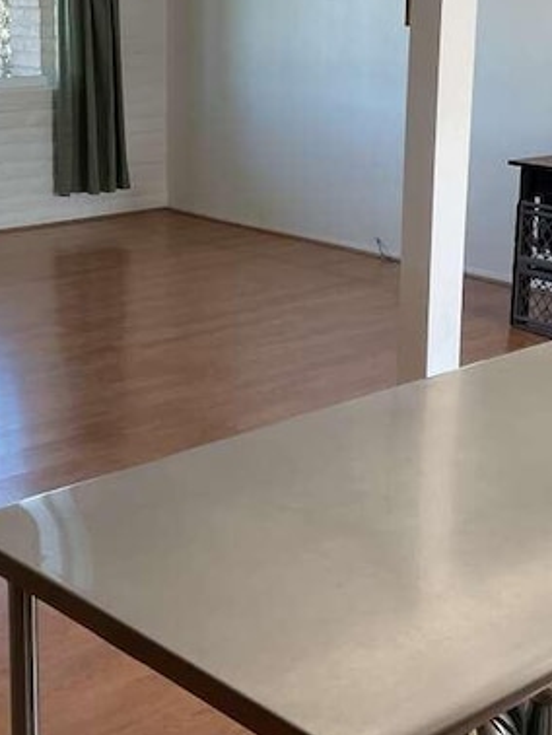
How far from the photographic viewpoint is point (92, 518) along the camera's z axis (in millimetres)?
1651

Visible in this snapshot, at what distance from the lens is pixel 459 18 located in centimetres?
351

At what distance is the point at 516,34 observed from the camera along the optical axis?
5.93 metres

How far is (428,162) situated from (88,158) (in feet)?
13.3

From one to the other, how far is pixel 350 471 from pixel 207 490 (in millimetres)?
204

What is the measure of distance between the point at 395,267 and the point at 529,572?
5.09m

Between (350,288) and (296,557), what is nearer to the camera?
(296,557)

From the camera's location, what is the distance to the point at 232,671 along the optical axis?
4.28ft

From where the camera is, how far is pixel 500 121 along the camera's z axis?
6123 mm

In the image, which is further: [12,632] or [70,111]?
[70,111]

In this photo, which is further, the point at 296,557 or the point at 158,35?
the point at 158,35

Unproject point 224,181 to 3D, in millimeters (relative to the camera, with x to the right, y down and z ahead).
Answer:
(-297, -1068, 7578)

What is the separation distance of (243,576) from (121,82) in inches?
245

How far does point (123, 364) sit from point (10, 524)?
10.9 ft

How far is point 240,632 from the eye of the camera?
4.53 feet

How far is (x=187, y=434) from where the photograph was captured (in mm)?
4259

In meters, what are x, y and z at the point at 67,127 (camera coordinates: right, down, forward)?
(-1.16, -1.33, 7.23)

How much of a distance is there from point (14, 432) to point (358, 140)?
3165 millimetres

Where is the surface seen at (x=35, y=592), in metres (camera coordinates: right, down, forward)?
(-0.27, 0.25, 1.52)

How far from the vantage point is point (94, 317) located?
5558mm

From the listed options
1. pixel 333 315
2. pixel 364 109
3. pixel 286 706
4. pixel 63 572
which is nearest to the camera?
pixel 286 706

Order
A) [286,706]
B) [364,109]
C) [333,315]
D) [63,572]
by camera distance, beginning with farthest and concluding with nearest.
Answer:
[364,109], [333,315], [63,572], [286,706]

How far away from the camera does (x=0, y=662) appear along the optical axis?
2892mm
